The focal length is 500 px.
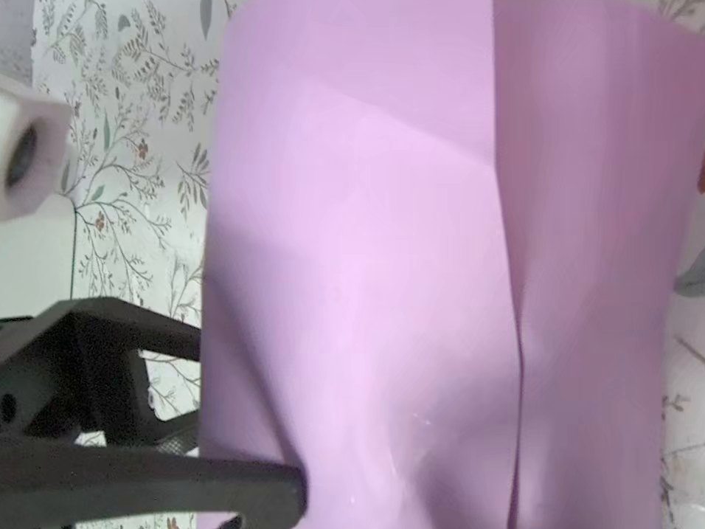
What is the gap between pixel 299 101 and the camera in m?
0.11

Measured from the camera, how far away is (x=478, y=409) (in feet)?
0.34

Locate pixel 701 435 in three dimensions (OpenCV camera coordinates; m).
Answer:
(0.102, 0.047, 0.123)

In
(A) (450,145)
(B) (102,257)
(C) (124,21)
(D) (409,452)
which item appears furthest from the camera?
(B) (102,257)

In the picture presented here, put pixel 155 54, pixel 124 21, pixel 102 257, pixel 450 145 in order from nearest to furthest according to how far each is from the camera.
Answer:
pixel 450 145, pixel 155 54, pixel 124 21, pixel 102 257

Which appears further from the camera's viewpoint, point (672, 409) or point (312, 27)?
point (672, 409)

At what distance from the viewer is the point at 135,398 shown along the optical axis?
0.21 meters

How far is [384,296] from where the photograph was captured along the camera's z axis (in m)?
0.11

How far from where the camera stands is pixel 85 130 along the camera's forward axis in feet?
1.63

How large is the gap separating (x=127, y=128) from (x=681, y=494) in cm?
42.8

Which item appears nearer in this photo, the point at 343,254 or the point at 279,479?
the point at 343,254

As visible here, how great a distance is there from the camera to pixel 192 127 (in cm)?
35.8

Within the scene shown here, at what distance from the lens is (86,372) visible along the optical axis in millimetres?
209

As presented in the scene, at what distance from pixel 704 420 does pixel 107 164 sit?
0.46 meters

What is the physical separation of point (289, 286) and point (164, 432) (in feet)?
0.39

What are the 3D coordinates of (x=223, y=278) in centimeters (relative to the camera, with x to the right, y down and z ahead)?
(-3.4, 0.4, 15.5)

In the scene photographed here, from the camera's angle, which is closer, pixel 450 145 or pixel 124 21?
pixel 450 145

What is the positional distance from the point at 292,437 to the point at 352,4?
0.10 metres

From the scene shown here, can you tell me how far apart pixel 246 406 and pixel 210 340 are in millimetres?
23

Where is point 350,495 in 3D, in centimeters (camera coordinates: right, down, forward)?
(0.1, 5.6, 12.8)

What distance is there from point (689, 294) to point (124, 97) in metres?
0.42

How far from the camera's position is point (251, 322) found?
0.489 feet

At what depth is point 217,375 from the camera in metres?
0.17
